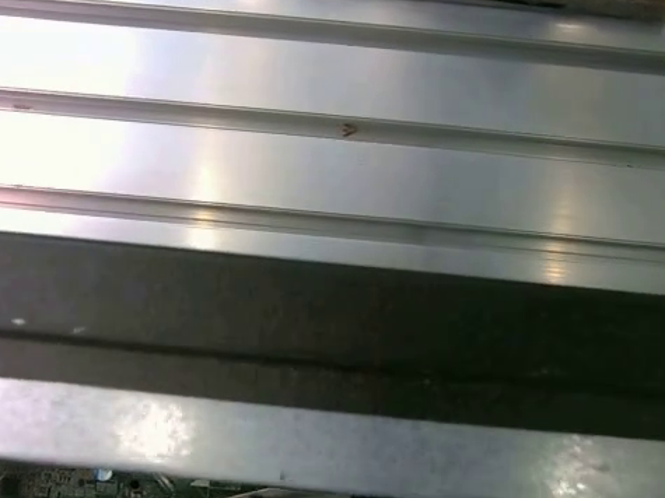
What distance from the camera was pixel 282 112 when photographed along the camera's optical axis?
9.05 inches

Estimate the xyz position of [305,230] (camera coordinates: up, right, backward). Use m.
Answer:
(0.007, -0.011, -0.225)

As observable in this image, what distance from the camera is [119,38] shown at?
0.234 metres

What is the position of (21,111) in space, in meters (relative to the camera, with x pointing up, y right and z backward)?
(0.056, -0.127, -0.232)

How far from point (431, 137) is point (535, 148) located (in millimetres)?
43

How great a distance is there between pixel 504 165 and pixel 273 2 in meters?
0.116

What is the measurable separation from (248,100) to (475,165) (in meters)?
0.096

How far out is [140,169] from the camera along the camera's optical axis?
8.91 inches

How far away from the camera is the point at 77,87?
23.1 cm

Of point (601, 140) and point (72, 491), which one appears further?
point (601, 140)

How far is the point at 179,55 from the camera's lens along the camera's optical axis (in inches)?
9.17

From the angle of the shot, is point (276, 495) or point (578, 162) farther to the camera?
point (578, 162)

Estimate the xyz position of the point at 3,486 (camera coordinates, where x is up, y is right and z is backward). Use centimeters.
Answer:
(-8.2, -11.4, -18.7)

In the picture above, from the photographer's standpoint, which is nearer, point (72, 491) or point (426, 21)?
point (72, 491)

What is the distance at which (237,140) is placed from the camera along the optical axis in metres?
0.228

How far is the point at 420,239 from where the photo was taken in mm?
224

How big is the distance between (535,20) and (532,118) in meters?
0.042

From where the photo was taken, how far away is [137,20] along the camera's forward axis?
0.237m

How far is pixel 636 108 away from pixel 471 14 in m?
0.078

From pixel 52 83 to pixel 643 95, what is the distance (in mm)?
242

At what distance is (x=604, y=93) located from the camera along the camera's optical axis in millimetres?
229
